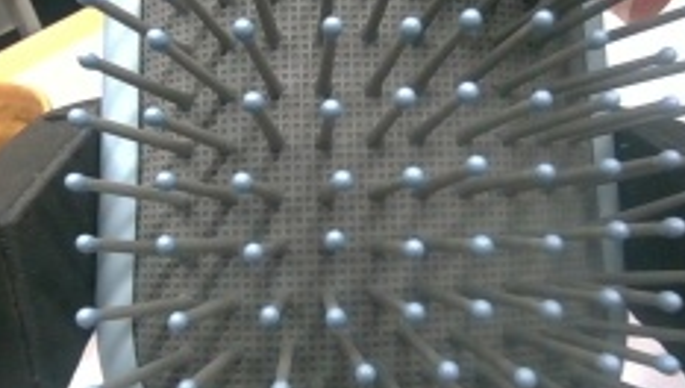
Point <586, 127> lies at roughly 9cm from the camera.
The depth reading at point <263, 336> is 9cm.
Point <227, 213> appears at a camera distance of 9cm.
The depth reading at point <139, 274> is 9cm.
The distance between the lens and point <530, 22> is 8cm.
